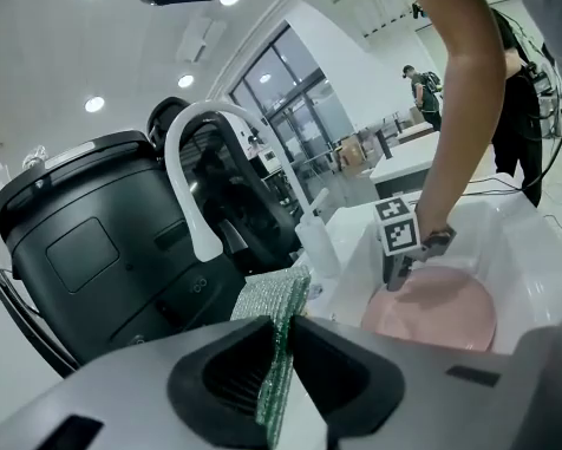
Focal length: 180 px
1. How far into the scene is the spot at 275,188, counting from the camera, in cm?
Depth: 384.3 centimeters.
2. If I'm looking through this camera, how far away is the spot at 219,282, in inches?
Looks like 20.8 inches.
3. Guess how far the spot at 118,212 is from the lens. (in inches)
The camera is 14.1 inches from the spot at 118,212.
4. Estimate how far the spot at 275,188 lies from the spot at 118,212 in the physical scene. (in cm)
About 358.0 centimeters.
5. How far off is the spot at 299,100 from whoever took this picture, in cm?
Somewhere near 470.5 centimeters.
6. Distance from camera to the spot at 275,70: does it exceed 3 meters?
Yes
